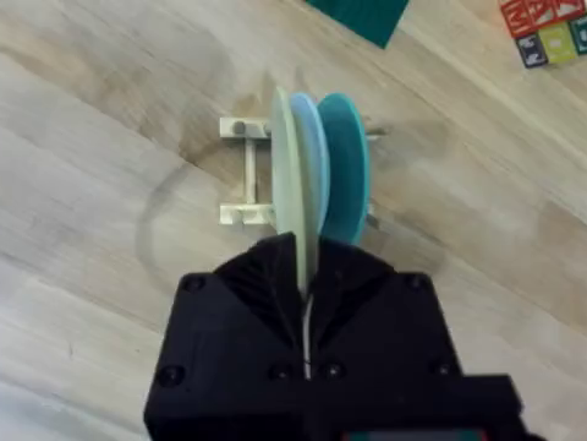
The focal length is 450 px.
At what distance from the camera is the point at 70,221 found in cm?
34.9

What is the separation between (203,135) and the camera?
13.91 inches

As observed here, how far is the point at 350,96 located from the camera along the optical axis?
36.5 cm

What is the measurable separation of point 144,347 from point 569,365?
1.344 feet

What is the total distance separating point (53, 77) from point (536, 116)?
0.399 meters

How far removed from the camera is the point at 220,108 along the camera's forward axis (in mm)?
352

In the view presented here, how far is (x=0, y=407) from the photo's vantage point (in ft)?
1.201

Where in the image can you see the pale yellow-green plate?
[286,184]

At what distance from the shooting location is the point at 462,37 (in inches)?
14.64

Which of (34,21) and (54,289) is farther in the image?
(54,289)

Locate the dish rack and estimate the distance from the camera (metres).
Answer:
[251,174], 0.356 metres

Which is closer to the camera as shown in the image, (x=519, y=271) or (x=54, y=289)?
(x=54, y=289)

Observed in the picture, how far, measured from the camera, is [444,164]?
1.276 ft

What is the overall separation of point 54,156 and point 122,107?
2.48 inches

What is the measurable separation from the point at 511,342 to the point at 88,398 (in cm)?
38.7

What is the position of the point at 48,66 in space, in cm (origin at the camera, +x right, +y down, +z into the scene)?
(-17.9, -11.3, 32.8)

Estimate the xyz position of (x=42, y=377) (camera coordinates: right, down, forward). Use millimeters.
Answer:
(-203, 127, 367)

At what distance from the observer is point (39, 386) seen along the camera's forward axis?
368mm

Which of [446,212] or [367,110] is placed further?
[446,212]
